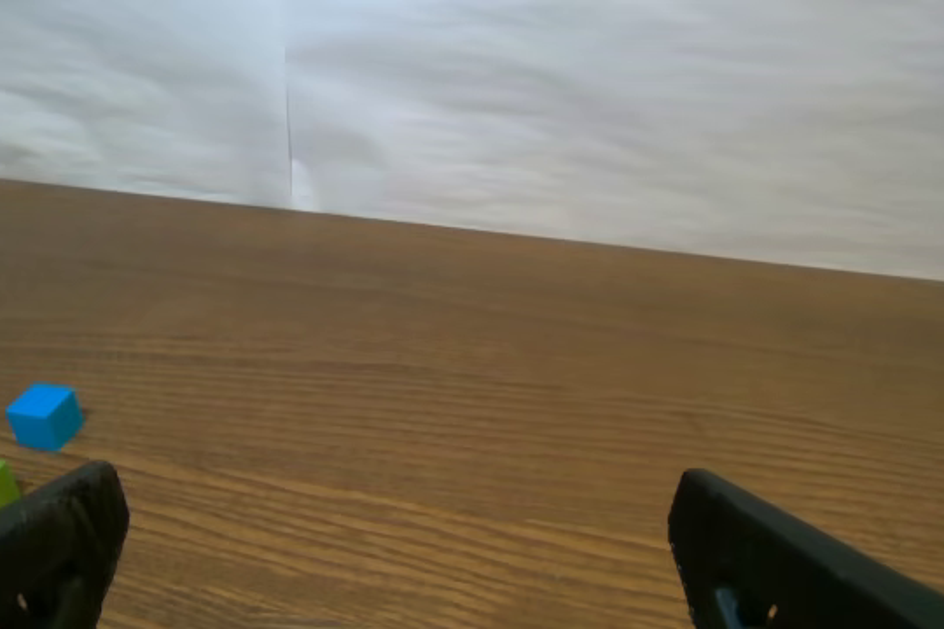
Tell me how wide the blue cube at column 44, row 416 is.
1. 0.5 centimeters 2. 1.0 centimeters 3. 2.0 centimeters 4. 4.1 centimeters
4. 4.1 centimeters
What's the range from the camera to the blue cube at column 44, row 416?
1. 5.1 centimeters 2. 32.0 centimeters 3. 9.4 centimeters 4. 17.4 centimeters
2. 32.0 centimeters
